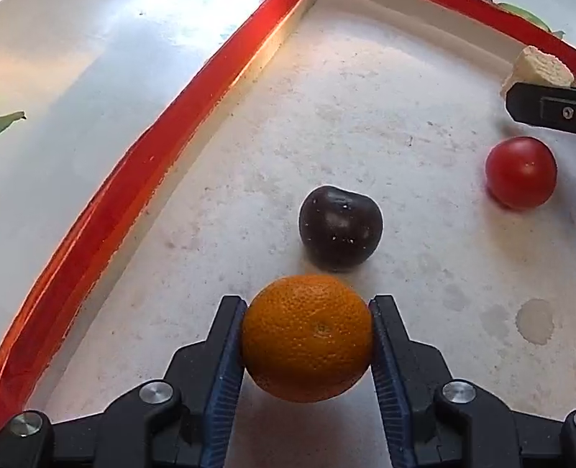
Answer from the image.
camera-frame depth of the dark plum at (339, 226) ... 141 mm.
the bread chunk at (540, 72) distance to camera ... 168 mm.
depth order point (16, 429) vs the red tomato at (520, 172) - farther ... The red tomato at (520, 172).
